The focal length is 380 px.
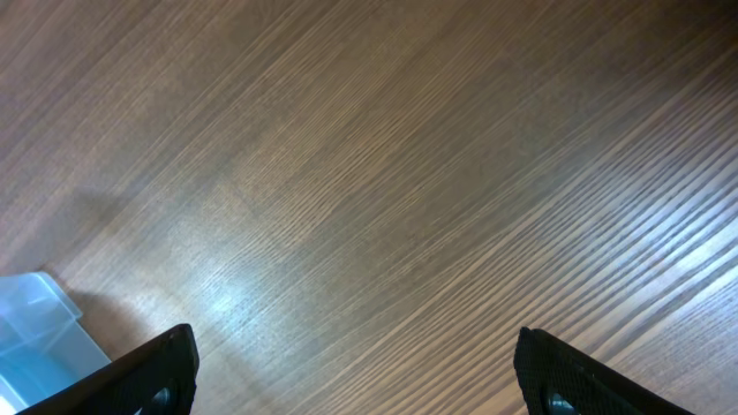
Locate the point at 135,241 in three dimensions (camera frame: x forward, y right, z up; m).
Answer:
(0.384, -0.238, -0.037)

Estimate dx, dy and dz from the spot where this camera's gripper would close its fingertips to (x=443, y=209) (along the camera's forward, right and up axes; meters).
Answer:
(0.241, 0.070, 0.032)

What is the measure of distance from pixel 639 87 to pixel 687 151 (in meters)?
0.066

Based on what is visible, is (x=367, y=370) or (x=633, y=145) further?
(x=367, y=370)

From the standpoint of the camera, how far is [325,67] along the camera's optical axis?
1.113 feet

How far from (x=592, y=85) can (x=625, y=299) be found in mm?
184

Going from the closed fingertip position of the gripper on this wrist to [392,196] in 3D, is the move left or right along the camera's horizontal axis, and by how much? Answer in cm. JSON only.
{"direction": "right", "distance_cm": 2.5}

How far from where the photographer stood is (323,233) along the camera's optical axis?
353 mm

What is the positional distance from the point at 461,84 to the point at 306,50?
144mm

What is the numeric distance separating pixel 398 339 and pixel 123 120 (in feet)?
1.140

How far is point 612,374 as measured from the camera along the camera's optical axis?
0.068 meters

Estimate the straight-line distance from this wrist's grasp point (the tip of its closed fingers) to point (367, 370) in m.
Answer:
0.292

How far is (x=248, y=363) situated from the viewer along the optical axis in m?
0.377

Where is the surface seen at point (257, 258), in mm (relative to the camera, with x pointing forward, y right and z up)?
(365, -105, -51)

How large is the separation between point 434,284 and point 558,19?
0.249 meters

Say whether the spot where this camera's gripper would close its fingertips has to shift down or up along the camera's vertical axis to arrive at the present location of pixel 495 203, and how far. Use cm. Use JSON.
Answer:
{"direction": "up", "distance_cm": 3.7}

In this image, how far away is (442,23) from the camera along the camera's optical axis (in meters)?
0.321

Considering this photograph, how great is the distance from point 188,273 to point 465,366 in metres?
0.285

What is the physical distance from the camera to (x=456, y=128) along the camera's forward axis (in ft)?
1.074

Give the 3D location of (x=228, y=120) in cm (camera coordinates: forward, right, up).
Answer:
(35.7, -13.1, 8.2)

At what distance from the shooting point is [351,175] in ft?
1.131

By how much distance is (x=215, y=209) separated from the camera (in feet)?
1.205

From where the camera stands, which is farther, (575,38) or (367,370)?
(367,370)

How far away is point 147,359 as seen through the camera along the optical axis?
7.2cm

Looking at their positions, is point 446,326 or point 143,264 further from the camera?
point 143,264
